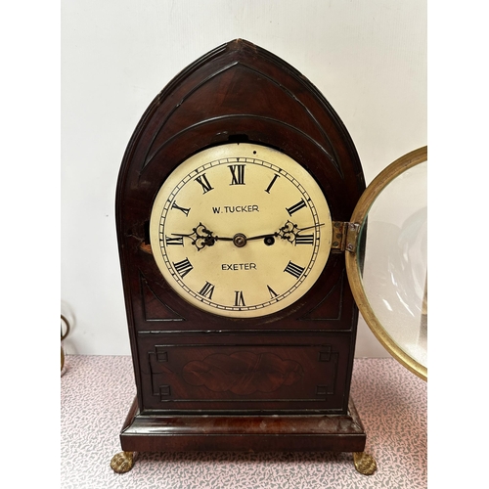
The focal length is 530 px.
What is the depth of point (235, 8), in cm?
71.2
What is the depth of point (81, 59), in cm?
73.5
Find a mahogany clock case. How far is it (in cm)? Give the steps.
Location: (193, 333)
Opposite edges: (231, 42), (275, 447)
Size in pixels = sqrt((275 - 231)^2 + (447 - 42)^2) = 407 px
Physical size ≈ 46.1 cm
Depth = focal length * physical size / size in pixels = 530 * 46.1 / 407 = 60.0 cm
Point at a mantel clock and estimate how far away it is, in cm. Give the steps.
Location: (241, 263)
Opposite edges: (235, 40), (244, 448)
Size in pixels = sqrt((244 - 235)^2 + (448 - 40)^2) = 408 px
Physical size ≈ 45.2 cm
Depth = focal length * physical size / size in pixels = 530 * 45.2 / 408 = 58.7 cm
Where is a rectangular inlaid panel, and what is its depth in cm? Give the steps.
Location: (244, 374)
Opposite edges: (141, 374), (346, 374)
Size in pixels = 346 - 141 = 205 px
Physical size ≈ 24.7 cm
Depth = focal length * physical size / size in pixels = 530 * 24.7 / 205 = 63.9 cm
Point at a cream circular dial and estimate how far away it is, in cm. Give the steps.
Location: (240, 230)
Opposite edges: (152, 218), (330, 242)
Size in pixels = sqrt((330 - 152)^2 + (242 - 218)^2) = 180 px
Physical size ≈ 19.5 cm
Depth = focal length * physical size / size in pixels = 530 * 19.5 / 180 = 57.4 cm
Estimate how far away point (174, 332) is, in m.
0.626
